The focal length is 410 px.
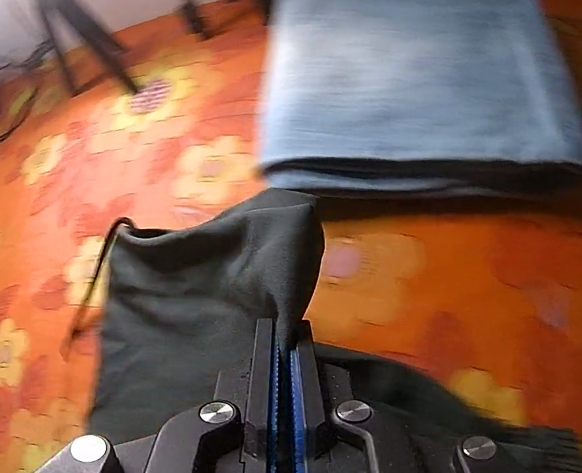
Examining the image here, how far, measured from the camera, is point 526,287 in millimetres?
228

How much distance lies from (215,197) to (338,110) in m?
0.114

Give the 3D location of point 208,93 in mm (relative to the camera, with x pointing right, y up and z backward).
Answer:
(-79, 139, -374)

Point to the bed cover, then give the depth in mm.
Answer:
(503, 313), 225 mm

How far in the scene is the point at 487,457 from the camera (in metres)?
0.061

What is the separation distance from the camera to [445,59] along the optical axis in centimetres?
27.1

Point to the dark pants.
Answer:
(202, 299)

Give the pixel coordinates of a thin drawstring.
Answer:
(108, 242)

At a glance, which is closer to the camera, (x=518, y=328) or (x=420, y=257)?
(x=518, y=328)

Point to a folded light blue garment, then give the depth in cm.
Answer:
(411, 79), 27.3 cm

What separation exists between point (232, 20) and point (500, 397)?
17.88 inches

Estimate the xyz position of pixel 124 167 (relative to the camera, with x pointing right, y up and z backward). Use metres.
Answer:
(-0.157, 0.065, -0.362)

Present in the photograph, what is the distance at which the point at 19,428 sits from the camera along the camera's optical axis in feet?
0.870

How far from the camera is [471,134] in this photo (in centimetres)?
24.2

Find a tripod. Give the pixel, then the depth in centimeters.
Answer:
(94, 40), 38.7 centimeters

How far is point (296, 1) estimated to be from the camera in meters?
0.344

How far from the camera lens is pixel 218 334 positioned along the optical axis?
7.36 inches

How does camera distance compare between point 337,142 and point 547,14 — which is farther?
point 547,14

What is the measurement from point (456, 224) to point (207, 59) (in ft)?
1.000

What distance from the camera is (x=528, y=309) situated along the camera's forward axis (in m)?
0.222

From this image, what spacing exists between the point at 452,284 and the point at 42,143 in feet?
1.568

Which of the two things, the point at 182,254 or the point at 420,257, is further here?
the point at 420,257
